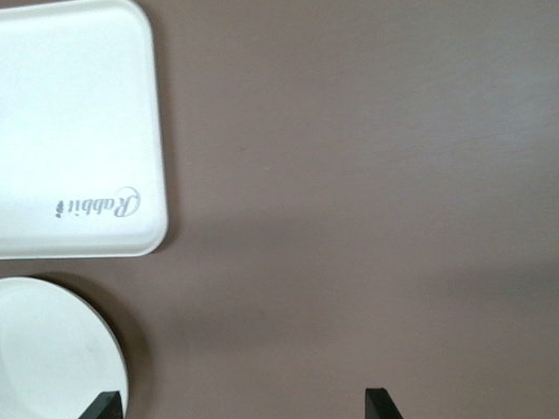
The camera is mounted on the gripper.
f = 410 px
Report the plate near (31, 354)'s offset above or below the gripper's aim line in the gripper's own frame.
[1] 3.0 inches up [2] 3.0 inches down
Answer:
[2] 3.0 inches down
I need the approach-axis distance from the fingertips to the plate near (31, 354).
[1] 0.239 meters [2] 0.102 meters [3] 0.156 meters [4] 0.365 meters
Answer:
[1] 0.239 meters
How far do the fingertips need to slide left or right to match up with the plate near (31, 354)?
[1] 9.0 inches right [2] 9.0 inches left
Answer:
[2] 9.0 inches left
